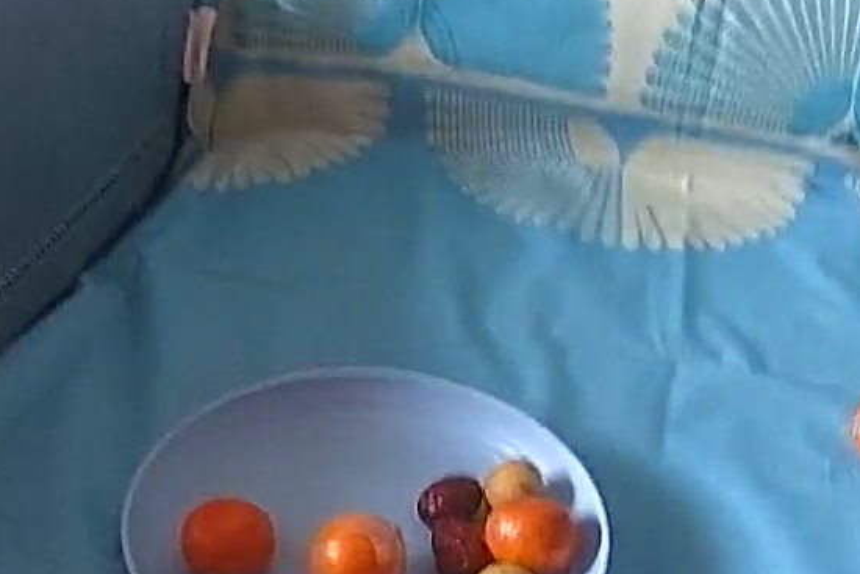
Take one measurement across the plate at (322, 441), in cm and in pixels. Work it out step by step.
True size: about 19.7 cm
Opposite edges: (122, 541), (609, 541)
Size in pixels = 609 - 122 = 487 px
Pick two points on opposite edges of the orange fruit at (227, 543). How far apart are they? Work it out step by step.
True size: about 3.8 cm
Opposite edges: (180, 543), (275, 543)
Size in pixels = 275 - 180 = 95 px
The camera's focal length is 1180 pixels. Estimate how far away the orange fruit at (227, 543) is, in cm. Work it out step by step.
Depth = focal length * true size / size in pixels = 1180 * 3.8 / 95 = 47.2 cm
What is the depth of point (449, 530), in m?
0.479
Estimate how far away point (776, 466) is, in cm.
53.3
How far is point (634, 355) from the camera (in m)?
0.605
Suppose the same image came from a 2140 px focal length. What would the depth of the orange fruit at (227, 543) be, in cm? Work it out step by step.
Depth = focal length * true size / size in pixels = 2140 * 3.8 / 95 = 85.6 cm
